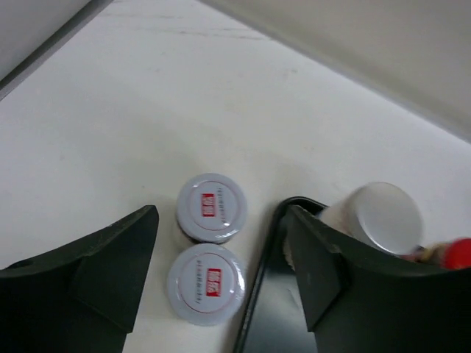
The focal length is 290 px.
Query: depth of the white lid at (207, 279)
In inches, please. Roughly is fine.
Result: 9 inches
Query: How far away from the viewer does the silver lid at (383, 216) sit? In inches, please. Roughly is fine.
Result: 8 inches
